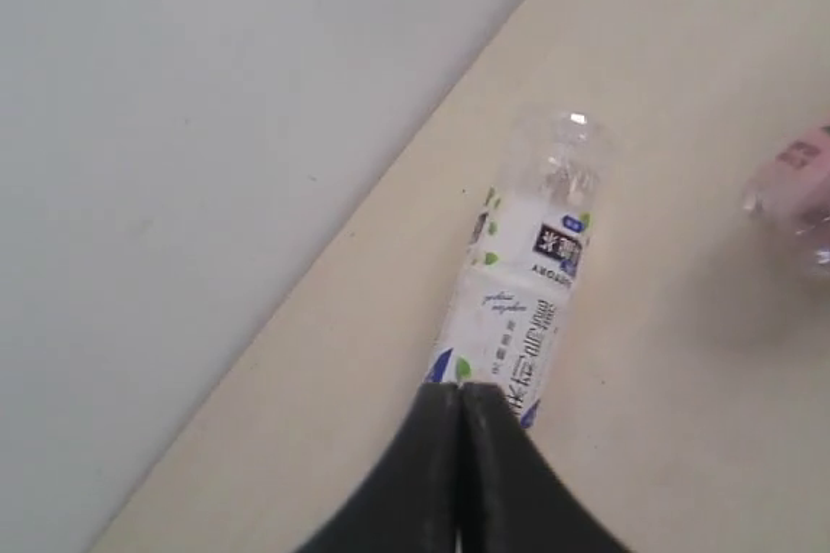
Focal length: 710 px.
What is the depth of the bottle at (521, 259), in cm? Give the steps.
True span ≈ 6.0 cm
Opposite edges: (470, 244), (576, 277)
Apparent span = √((576 - 470)² + (277 - 244)²) = 111 px
Distance from the camera = focal length · true span / apparent span = 710 · 6.0 / 111 = 38.4 cm
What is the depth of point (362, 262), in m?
0.497
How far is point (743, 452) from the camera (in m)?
0.344
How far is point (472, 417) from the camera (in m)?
0.102
